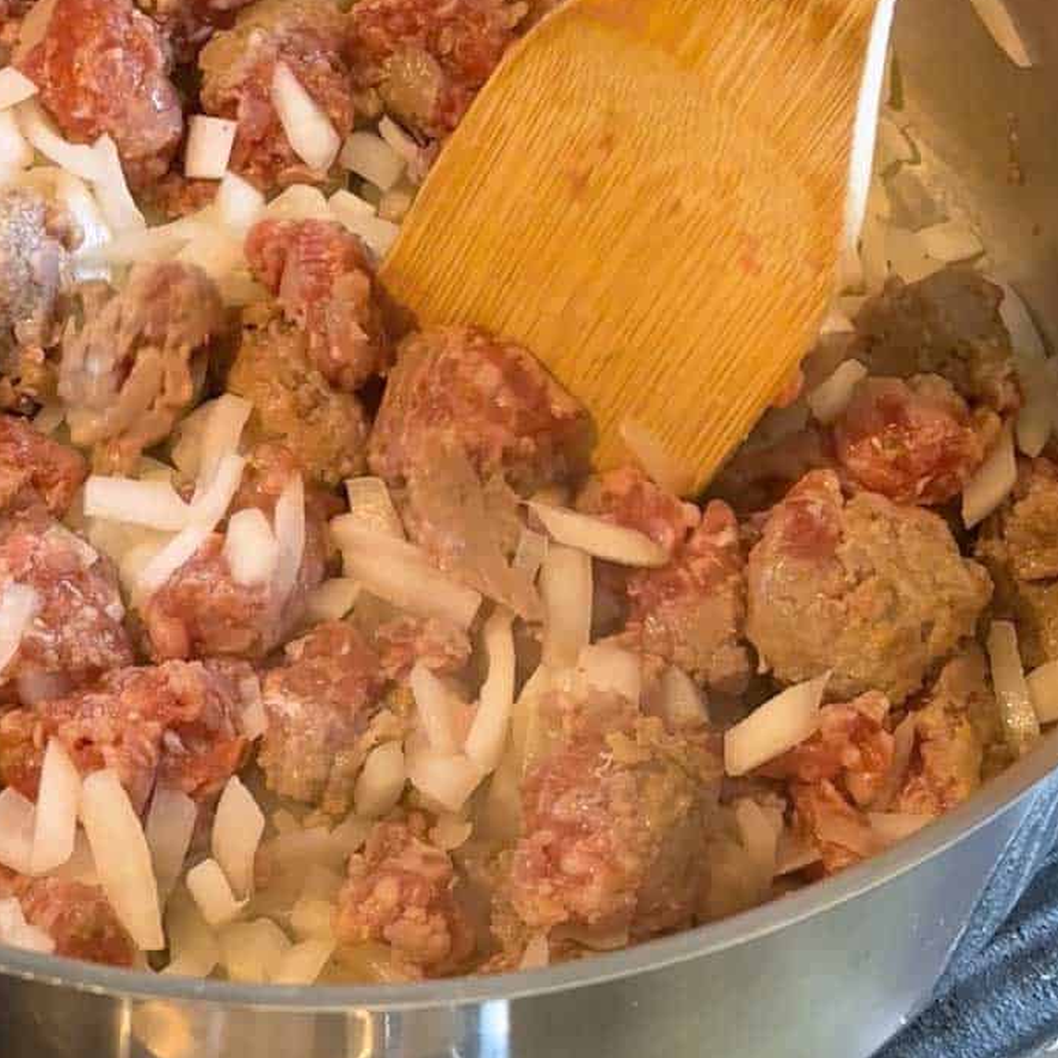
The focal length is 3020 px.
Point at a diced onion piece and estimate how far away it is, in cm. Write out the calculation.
Pixel: (122, 858)
Endpoints: (96, 772), (151, 952)
Size in the image = sqrt((151 - 96)**2 + (952 - 772)**2) = 188 px
Real size ~ 2.6 cm
Distance from the camera = focal length * real size / size in the image = 3020 * 2.6 / 188 = 41.8 cm
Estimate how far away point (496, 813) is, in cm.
43.6
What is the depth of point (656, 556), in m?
0.450
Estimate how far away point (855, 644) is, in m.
0.436
